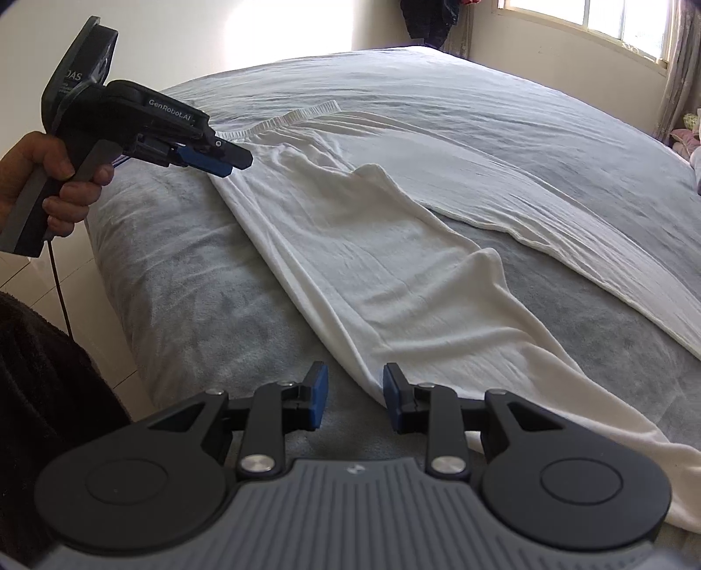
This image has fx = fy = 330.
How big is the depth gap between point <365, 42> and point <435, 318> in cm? 165.3 cm
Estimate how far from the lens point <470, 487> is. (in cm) 5.0 cm
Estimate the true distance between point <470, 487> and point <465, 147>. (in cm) 44.0 cm
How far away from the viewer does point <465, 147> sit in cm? 39.8 cm
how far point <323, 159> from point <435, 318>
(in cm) 22.9 cm
